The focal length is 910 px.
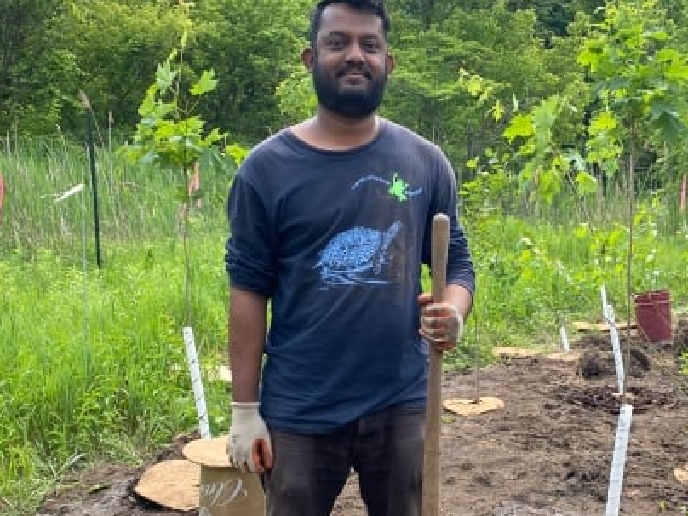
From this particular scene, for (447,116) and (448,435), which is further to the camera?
(447,116)

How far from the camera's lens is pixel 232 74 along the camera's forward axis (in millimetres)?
20584

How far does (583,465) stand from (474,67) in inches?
412

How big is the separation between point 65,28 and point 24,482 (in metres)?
13.9

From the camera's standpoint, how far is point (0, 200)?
7.61 meters

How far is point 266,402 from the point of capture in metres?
2.40

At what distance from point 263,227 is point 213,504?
1.58 metres

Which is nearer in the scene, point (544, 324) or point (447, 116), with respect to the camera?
point (544, 324)

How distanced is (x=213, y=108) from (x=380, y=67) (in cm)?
1918

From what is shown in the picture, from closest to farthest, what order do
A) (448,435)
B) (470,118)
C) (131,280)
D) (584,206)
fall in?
(448,435)
(131,280)
(584,206)
(470,118)

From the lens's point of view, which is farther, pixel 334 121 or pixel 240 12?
pixel 240 12

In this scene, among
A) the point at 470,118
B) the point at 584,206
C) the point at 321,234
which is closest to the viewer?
the point at 321,234

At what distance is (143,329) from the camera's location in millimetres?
5733

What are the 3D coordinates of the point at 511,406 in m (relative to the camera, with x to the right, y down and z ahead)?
(1.07, 0.95, 5.68)

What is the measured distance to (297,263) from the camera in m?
2.32

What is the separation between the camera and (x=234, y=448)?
93.7 inches

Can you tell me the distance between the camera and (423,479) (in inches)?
88.0

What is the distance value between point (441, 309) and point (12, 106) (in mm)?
15646

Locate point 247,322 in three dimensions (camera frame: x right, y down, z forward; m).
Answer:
(-0.24, 0.17, 2.39)

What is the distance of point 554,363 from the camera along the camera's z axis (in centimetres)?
676

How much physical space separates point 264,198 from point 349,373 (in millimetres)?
482

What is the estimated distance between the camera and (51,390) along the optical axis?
4.89 metres

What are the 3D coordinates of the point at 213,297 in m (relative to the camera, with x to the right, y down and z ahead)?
(-0.98, 0.31, 7.13)
